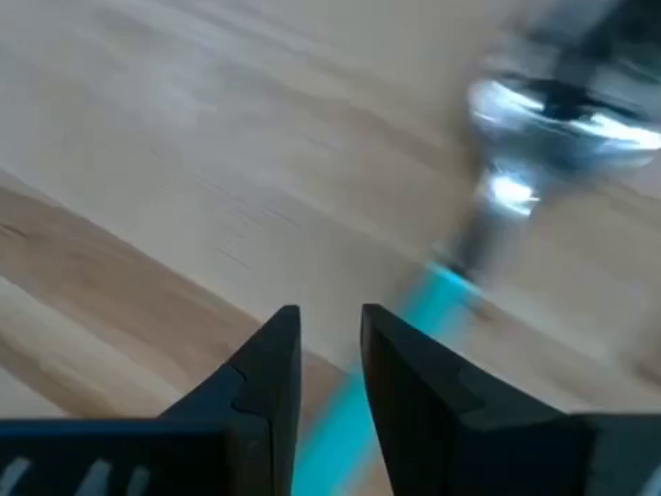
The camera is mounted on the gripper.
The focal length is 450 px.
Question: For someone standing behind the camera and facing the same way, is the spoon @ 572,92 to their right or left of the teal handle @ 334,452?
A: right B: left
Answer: A: right

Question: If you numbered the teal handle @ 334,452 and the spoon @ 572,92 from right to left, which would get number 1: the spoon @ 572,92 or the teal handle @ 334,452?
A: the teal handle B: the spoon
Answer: B: the spoon

